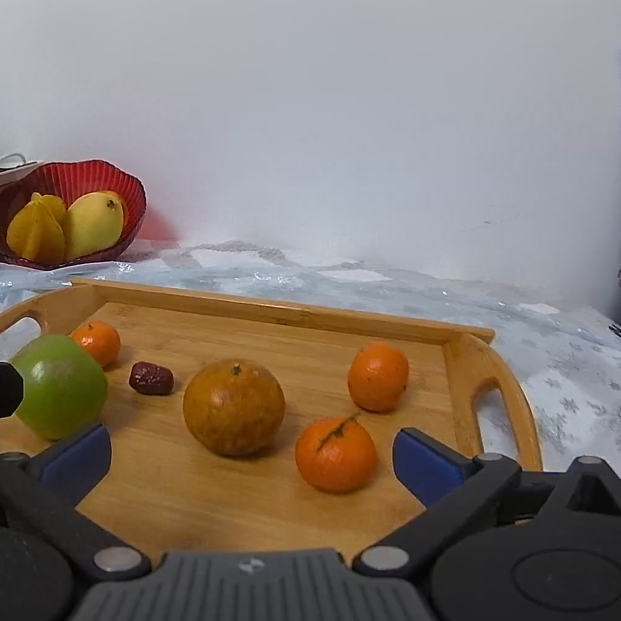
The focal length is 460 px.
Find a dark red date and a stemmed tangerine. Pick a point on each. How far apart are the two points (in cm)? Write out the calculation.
Dark red date: at (150, 379), depth ≈ 28.4 cm
Stemmed tangerine: at (336, 454), depth ≈ 20.7 cm
Gap across the image ≈ 10.8 cm
Depth gap = 28.4 − 20.7 = 7.7 cm
Total distance = √(gap across the image² + depth gap²) = √(10.8² + 7.7²) = 13.3 cm
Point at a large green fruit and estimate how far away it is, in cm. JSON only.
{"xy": [61, 387], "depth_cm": 22.3}
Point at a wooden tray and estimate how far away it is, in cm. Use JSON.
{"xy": [271, 310], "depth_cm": 37.6}
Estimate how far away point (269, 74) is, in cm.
56.9
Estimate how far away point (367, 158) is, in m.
0.59
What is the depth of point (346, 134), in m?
0.58
